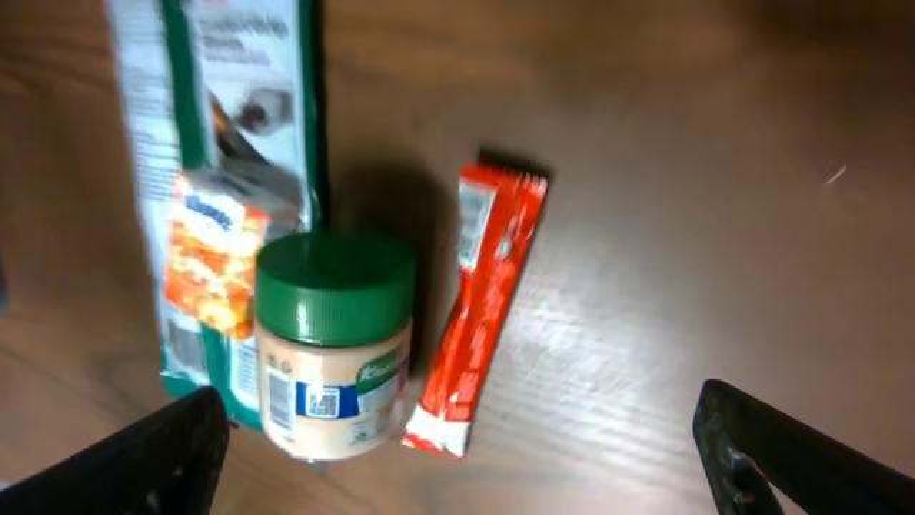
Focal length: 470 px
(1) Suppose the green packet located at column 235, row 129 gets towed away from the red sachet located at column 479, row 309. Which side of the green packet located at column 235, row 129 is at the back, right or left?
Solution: right
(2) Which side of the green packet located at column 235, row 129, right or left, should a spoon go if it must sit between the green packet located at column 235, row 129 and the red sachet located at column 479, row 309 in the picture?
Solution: right
